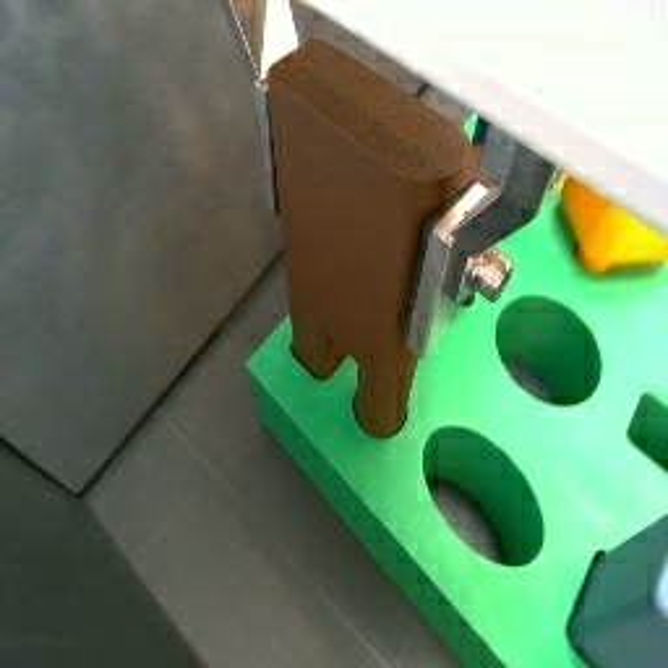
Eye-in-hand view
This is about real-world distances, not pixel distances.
The vector from pixel <303, 243> to pixel <377, 374> has a length of 2.0 inches.
The estimated depth of pixel <533, 267> from the camera is 9.4 inches.
As for pixel <468, 643> and pixel <283, 74>, the farther away is pixel <468, 643>.
The range from the camera to pixel <303, 243> is 6.5 inches.
The camera sees pixel <377, 374> at a depth of 6.8 inches.
From the lens, pixel <397, 546> is about 7.0 inches away.
Taking depth into account, pixel <533, 267> and pixel <468, 643> are 6.2 inches apart.
Judging by eye, pixel <202, 353> is 11.1 inches from the camera.
